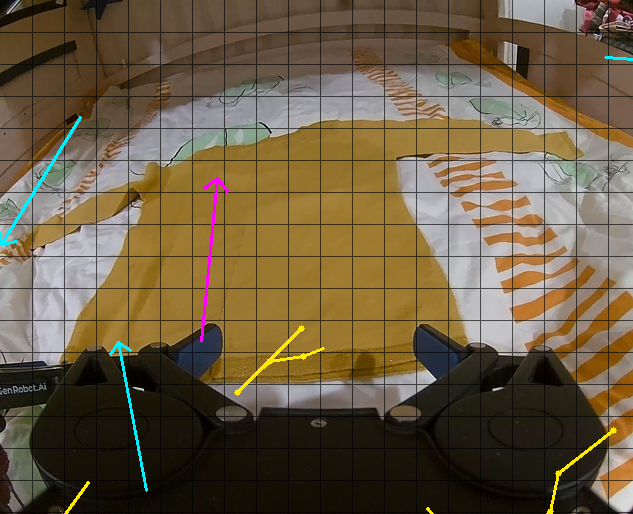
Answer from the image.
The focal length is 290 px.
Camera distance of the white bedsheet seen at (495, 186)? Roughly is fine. 31 cm
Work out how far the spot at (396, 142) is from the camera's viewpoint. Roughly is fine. 41 cm
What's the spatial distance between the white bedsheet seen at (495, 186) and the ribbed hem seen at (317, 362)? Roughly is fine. 29 cm
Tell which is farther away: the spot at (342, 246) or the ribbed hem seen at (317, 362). The spot at (342, 246)
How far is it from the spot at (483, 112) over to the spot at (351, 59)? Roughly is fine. 57 cm
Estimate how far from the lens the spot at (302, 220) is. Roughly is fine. 30 cm
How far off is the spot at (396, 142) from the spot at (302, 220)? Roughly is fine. 22 cm
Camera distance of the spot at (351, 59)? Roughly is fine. 82 cm
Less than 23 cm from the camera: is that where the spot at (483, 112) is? Nope
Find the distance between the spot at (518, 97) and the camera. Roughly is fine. 51 cm
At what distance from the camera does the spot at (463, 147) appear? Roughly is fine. 38 cm
